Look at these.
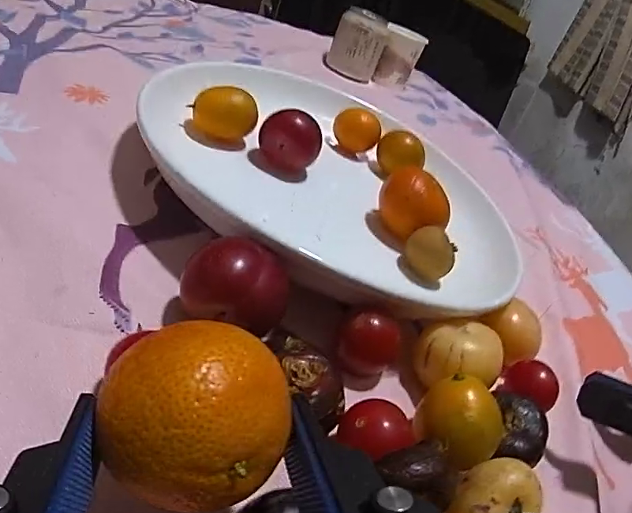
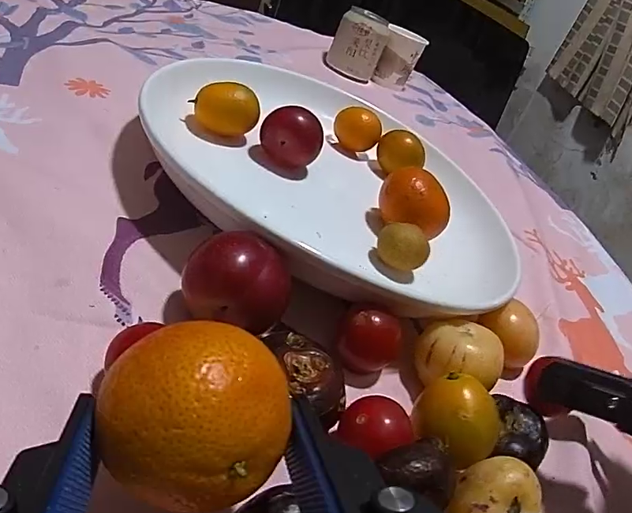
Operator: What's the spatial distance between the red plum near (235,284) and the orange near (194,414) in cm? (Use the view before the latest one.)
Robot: 8.3 cm
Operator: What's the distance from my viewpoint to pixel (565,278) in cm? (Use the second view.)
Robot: Approximately 41.3 cm.
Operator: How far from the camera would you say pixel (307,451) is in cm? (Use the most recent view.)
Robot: That's 9.5 cm.
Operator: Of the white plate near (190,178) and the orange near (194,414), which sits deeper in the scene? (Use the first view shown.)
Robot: That's the white plate.
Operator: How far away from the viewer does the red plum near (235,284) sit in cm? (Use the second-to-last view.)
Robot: 17.0 cm, roughly.
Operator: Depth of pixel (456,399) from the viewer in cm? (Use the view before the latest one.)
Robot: Pixel (456,399) sits about 17.3 cm away.
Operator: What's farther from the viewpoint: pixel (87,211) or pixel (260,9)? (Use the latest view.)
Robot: Pixel (260,9) is the more distant one.
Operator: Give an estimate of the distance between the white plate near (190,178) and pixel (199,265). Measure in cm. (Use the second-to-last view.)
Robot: About 4.5 cm apart.
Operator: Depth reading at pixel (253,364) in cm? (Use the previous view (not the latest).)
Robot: Maybe 10.5 cm.
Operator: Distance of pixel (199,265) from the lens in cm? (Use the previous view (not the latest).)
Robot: Depth: 17.1 cm.
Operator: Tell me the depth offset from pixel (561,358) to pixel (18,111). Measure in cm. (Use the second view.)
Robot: 4.0 cm farther.
